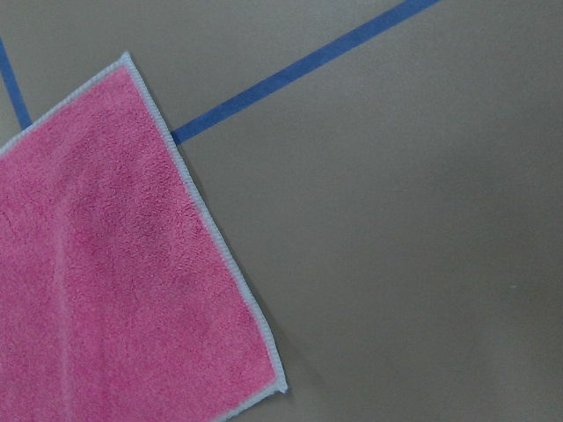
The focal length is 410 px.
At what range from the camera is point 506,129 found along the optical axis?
219 millimetres

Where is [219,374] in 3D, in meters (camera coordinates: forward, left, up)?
(0.250, 0.038, -0.102)

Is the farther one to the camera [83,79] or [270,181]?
[83,79]

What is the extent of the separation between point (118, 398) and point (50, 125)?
0.197 meters

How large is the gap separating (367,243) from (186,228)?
113mm

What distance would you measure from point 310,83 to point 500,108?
0.353ft

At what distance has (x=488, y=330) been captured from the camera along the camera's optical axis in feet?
0.713

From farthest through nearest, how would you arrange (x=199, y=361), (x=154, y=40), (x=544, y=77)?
(x=154, y=40), (x=199, y=361), (x=544, y=77)

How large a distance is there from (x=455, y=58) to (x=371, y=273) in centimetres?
13.0

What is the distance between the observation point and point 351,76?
0.241m

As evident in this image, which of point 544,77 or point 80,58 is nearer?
point 544,77

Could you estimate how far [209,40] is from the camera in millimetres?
265

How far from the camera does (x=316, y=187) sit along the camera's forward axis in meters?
0.244

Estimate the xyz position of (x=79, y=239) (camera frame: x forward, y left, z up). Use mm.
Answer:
(279, 139, -21)

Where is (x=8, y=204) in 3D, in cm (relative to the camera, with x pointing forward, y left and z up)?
(29.9, 20.2, 0.4)

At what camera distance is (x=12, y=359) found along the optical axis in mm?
291

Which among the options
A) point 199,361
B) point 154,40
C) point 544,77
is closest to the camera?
point 544,77

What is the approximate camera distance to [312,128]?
0.805 ft

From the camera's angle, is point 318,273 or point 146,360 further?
point 146,360

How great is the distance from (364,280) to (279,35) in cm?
15.8

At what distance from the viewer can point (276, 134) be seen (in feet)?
0.823

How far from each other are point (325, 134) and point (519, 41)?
116mm

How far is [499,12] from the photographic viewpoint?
0.730ft
